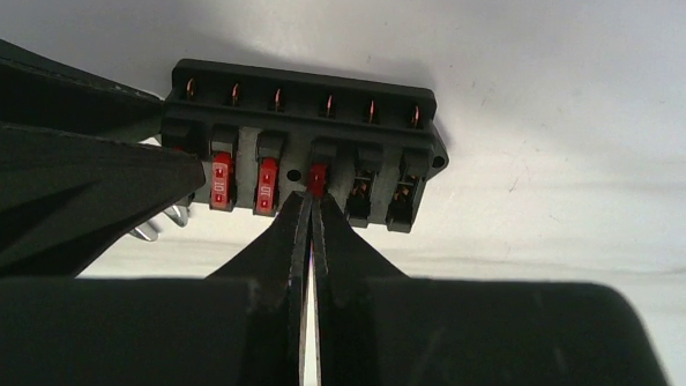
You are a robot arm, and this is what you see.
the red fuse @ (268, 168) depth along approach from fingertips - 1 centimeter
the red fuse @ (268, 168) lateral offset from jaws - Left: 1 centimeter
